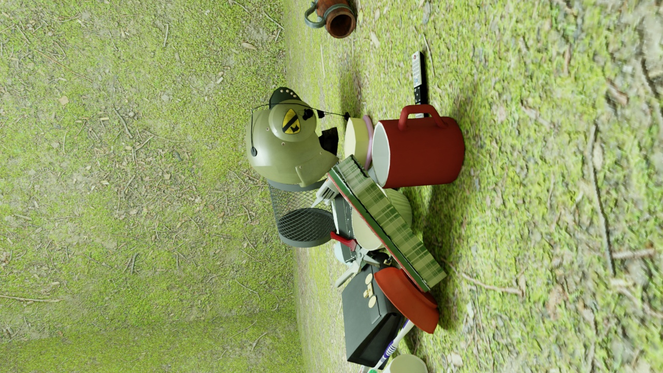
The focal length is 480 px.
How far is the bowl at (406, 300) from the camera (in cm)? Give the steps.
Edges: (376, 272), (437, 325)
Physical span across the line of sight ≈ 12.1 cm
Span in the image = √((437 - 376)² + (325 - 272)²) = 81 px
Depth = focal length · physical span / span in the image = 480 · 12.1 / 81 = 71.7 cm
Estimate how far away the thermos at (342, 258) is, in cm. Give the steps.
Edges: (333, 246), (353, 261)
Physical span across the line of sight ≈ 6.0 cm
Span in the image = √((353 - 333)² + (261 - 246)²) = 25 px
Depth = focal length · physical span / span in the image = 480 · 6.0 / 25 = 115.2 cm
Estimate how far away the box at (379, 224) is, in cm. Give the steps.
Edges: (338, 162), (437, 283)
Physical span across the line of sight ≈ 22.4 cm
Span in the image = √((437 - 338)² + (283 - 162)²) = 156 px
Depth = focal length · physical span / span in the image = 480 · 22.4 / 156 = 68.9 cm
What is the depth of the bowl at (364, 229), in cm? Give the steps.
Edges: (354, 238), (409, 203)
Physical span across the line of sight ≈ 11.2 cm
Span in the image = √((409 - 354)² + (238 - 203)²) = 65 px
Depth = focal length · physical span / span in the image = 480 · 11.2 / 65 = 82.7 cm
